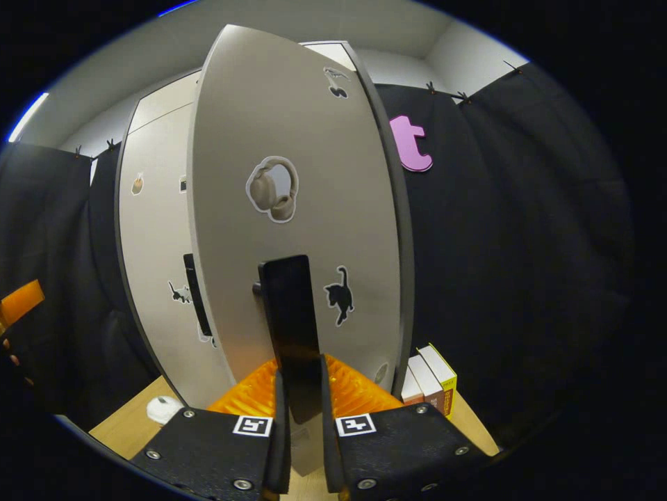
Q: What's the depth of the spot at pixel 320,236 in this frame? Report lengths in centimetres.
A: Approximately 13.9 centimetres.
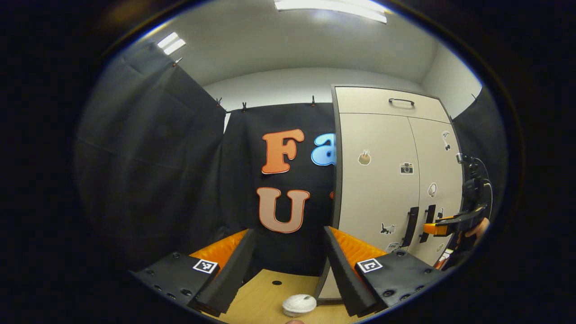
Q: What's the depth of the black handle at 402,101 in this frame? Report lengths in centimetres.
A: Approximately 36.0 centimetres.
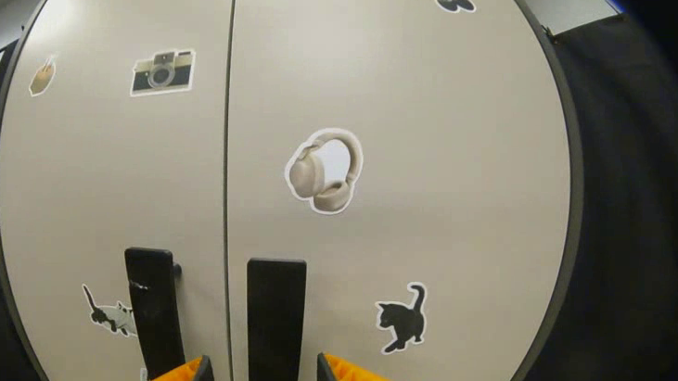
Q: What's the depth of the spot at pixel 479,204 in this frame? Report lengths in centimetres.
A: Approximately 19.2 centimetres.
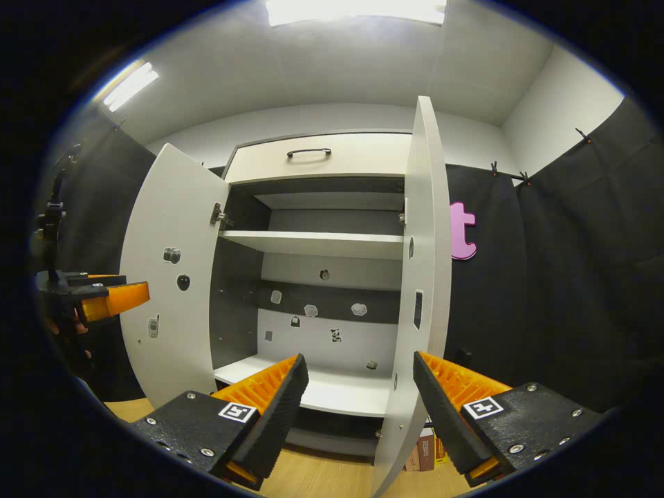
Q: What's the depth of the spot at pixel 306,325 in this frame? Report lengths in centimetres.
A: Approximately 60.3 centimetres.
